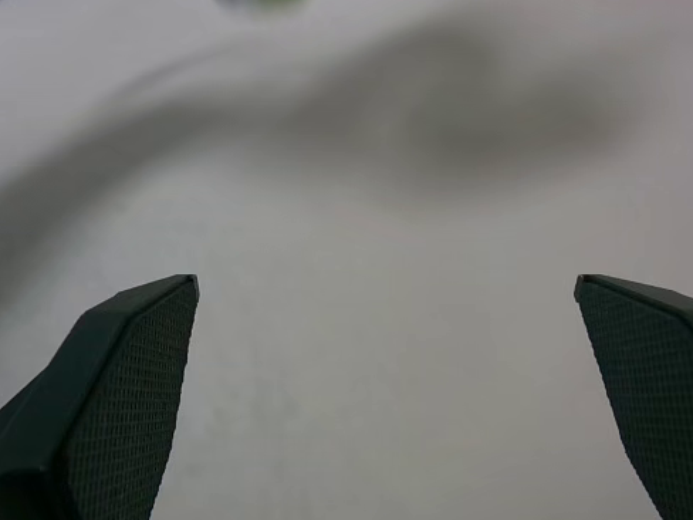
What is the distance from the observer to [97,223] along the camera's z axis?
0.909 feet

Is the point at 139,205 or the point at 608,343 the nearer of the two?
the point at 608,343

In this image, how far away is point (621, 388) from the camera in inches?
3.57

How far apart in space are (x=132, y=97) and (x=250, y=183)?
13.4 cm

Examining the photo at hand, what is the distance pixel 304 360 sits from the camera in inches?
8.27

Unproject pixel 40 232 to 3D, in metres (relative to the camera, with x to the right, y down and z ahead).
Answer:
(-0.157, -0.014, 0.280)

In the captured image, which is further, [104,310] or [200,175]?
[200,175]

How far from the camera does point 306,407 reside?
198 millimetres

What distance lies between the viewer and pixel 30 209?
0.958 feet

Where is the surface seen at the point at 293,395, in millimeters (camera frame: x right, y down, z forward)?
(-19, 48, 201)

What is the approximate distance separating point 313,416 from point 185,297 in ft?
0.360

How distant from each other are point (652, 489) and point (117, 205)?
0.874 feet

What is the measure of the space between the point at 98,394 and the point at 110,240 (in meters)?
0.224

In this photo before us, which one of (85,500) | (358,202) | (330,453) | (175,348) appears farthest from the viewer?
(358,202)

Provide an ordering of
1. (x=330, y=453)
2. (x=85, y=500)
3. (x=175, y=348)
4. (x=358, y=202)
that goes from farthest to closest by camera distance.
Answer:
(x=358, y=202), (x=330, y=453), (x=175, y=348), (x=85, y=500)

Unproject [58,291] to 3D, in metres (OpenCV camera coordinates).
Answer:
(-0.131, 0.015, 0.251)

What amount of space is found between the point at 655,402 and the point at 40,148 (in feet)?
1.147

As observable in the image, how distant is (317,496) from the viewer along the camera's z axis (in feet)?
0.584

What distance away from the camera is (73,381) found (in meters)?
0.064

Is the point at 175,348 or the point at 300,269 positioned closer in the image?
the point at 175,348

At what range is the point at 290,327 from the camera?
8.69 inches

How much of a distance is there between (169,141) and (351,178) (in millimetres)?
115

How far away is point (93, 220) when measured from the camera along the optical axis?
0.916 feet
